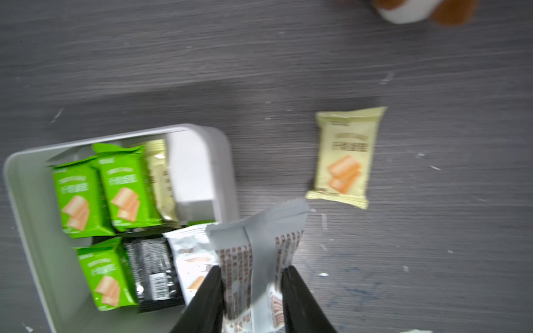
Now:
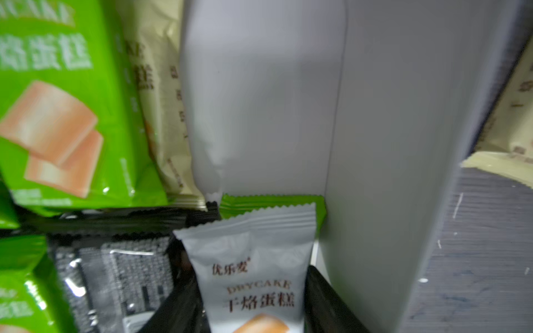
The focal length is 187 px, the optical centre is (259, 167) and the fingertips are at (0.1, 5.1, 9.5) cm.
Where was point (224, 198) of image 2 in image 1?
[188, 223]
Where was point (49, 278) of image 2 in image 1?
[121, 253]
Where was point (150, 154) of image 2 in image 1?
[154, 205]
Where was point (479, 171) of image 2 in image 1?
[325, 200]
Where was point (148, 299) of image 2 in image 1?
[160, 266]
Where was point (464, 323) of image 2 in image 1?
[376, 314]
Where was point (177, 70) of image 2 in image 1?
[166, 171]
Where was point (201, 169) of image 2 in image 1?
[179, 209]
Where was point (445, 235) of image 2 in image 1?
[325, 241]
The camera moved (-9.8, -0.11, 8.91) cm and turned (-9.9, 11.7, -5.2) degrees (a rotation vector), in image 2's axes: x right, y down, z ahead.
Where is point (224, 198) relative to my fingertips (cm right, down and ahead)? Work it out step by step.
Same point in image 1: (188, 223)
Lens distortion: small
With the camera's turn undone = (188, 223) rotated by (9.9, -11.7, 5.2) degrees = (140, 184)
Shift in x = 140 - 224 = -84 px
Pixels from centre = 140 - 259 = -119 px
Depth = (focal length × move right - pixels from centre × move ahead) / shift = (187 × (-9.8) - (-119) × 8.91) / (-84) = (-1832.6 - (-1060.29)) / (-84) = -772.31 / (-84) = 9.2 cm
Right of the camera = (x - centre x) × depth / focal length = (224 - 259) × 9.2 / 187 = -1.7 cm
Down from the camera = (y - centre y) × depth / focal length = (198 - 167) × 9.2 / 187 = 1.5 cm
From the fingertips = (right, down, depth) - fingertips = (-1.7, 1.5, 9.2) - (0.1, 5.1, 9.5) = (-1.8, -3.6, -0.3) cm
Between the fingers? no
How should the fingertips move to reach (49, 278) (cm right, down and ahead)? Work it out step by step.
Same point in image 1: (121, 253)
Lens distortion: small, but non-square pixels can throw off triangulation
Depth ≈ 7.6 cm
Right of the camera ≈ -8.6 cm
Down from the camera ≈ 4.3 cm
From the fingertips = (right, down, depth) - fingertips = (-8.6, 4.3, 7.6) - (0.1, 5.1, 9.5) = (-8.7, -0.8, -1.9) cm
Between the fingers? no
